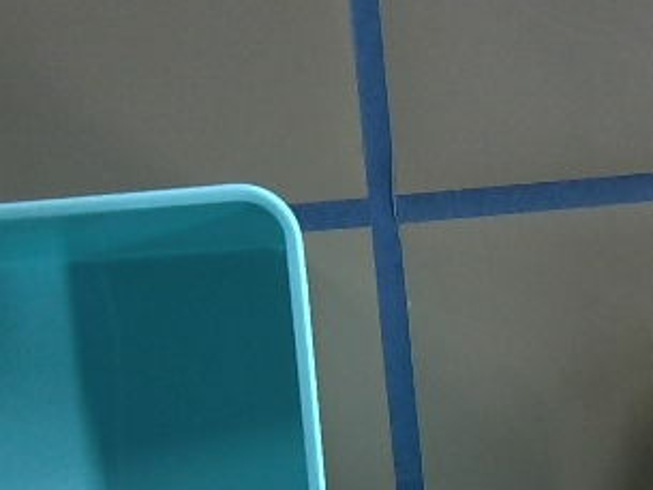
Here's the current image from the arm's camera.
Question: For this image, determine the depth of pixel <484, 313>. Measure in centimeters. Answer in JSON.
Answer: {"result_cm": 34.2}

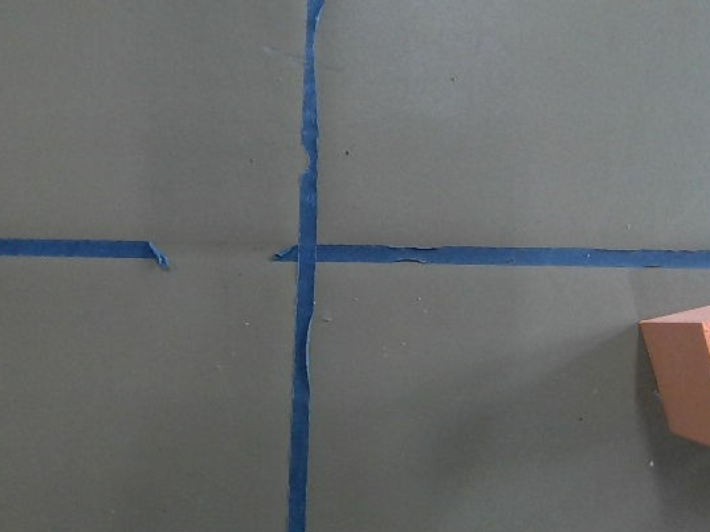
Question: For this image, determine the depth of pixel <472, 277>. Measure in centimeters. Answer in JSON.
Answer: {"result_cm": 33.8}

